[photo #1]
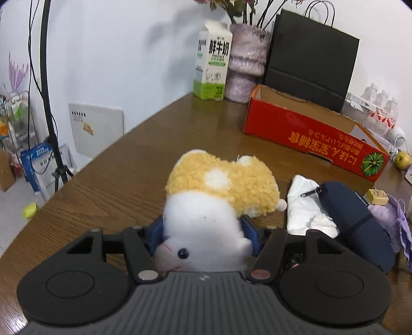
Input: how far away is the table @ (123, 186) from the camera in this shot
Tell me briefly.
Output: Depth: 20.0 centimetres.
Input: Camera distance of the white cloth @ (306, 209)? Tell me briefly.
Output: The depth is 18.9 centimetres.
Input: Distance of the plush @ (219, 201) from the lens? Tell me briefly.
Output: 13.1 centimetres from the camera.
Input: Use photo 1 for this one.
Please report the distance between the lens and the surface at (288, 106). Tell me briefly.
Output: Depth: 49.3 centimetres.
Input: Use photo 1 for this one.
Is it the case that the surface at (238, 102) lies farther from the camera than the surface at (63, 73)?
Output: no
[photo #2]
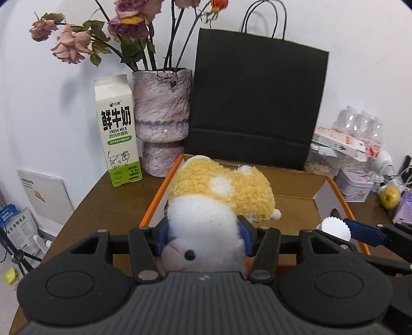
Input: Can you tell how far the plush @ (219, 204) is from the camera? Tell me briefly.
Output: About 13.1 centimetres.
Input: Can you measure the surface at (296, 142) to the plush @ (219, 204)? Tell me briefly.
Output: The distance is about 30.0 centimetres.
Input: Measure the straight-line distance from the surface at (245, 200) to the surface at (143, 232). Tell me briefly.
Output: Roughly 8.2 centimetres.
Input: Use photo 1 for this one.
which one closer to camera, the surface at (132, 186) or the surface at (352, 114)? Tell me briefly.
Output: the surface at (132, 186)
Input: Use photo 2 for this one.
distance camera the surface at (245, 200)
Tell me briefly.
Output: The depth is 14.7 centimetres.
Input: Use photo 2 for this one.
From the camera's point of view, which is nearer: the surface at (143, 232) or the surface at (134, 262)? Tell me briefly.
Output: The surface at (134, 262), by the look of it.
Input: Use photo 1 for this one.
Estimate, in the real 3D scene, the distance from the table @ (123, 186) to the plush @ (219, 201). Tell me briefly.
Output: approx 12.1 centimetres
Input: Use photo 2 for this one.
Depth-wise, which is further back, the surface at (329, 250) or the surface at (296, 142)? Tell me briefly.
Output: The surface at (296, 142) is the farther one.
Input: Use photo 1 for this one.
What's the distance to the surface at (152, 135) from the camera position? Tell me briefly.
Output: I'd say 30.1 centimetres.
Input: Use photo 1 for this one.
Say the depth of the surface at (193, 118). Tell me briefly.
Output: Depth: 38.3 centimetres.
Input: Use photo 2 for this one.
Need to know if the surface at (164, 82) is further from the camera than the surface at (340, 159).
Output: no
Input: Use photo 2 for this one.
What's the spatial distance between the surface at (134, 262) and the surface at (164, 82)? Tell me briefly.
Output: They're about 32.6 centimetres apart.
